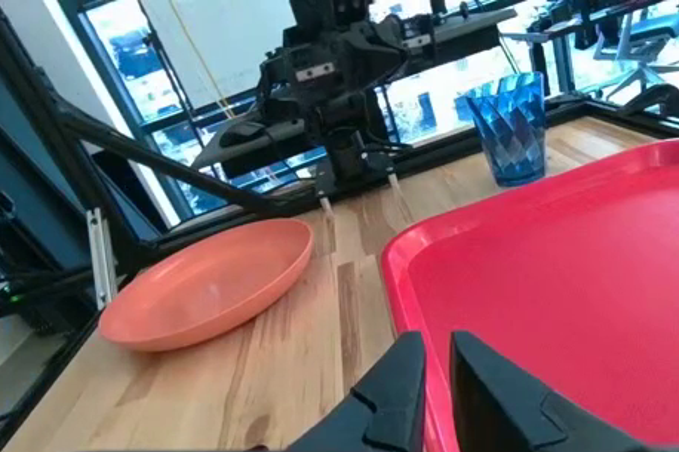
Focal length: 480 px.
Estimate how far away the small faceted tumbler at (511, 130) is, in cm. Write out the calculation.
Actual size ≈ 7.3 cm
Edges: (482, 143), (542, 118)
Apparent size = √((542 − 482)² + (143 − 118)²) = 65 px
Distance = focal length × actual size / apparent size = 480 × 7.3 / 65 = 53.9 cm
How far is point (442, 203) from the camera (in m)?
0.603
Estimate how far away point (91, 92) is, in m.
3.053
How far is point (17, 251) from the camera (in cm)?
248.1
